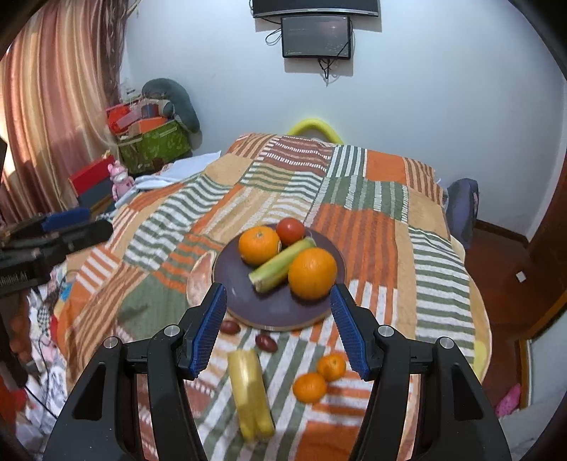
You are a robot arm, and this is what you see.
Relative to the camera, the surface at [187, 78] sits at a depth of 1246mm.
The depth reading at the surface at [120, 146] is 1275mm.
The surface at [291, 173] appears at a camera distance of 552mm.
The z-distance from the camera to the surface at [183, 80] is 1264mm.
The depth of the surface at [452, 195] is 1031mm.
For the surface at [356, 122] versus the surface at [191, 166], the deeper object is the surface at [356, 122].
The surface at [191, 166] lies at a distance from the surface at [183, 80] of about 1013mm.
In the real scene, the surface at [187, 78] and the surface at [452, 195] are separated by 2011mm, point to point.
